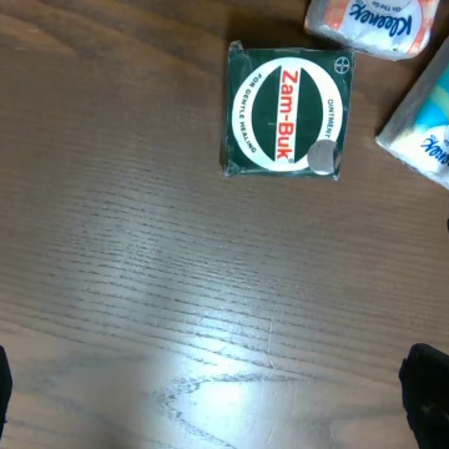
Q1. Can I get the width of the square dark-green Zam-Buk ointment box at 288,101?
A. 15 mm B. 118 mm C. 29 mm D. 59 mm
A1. D.

